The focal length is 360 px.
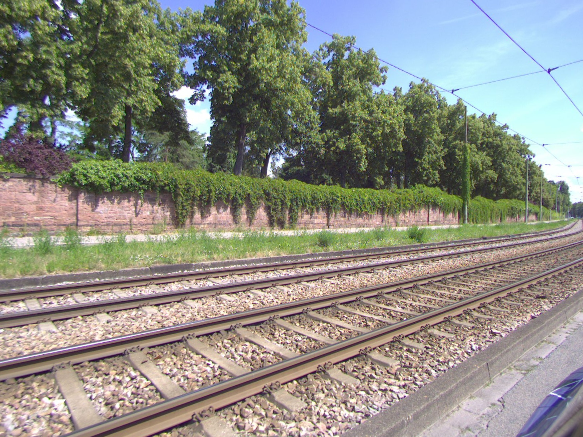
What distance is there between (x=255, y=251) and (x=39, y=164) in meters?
9.58

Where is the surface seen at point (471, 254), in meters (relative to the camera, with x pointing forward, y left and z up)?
(13.08, -6.29, -1.20)

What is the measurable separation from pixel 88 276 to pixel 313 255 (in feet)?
20.6

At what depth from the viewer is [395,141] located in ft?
101

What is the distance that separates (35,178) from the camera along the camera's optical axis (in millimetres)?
12261

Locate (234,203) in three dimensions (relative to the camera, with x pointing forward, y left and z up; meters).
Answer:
(18.31, 2.93, 0.73)

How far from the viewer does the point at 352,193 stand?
25258 millimetres

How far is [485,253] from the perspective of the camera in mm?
13382

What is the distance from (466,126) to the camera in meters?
47.0

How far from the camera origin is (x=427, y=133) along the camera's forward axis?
41.6m

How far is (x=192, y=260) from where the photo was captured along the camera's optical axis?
8484mm

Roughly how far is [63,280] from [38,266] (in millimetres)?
688

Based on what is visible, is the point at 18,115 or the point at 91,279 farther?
the point at 18,115

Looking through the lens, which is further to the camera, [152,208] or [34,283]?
[152,208]

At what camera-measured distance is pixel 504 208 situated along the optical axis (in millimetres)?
50108

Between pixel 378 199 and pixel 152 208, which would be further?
pixel 378 199

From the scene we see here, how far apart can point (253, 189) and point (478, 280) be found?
12709 millimetres

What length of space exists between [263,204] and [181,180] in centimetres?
536

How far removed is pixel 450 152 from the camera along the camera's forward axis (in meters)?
47.6

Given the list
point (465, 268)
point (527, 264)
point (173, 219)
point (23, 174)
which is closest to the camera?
point (465, 268)

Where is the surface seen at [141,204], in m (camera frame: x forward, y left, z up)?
(14.83, 6.31, 0.56)

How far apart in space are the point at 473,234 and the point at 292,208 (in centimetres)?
1004

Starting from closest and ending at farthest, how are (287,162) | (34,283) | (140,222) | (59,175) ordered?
(34,283) < (59,175) < (140,222) < (287,162)
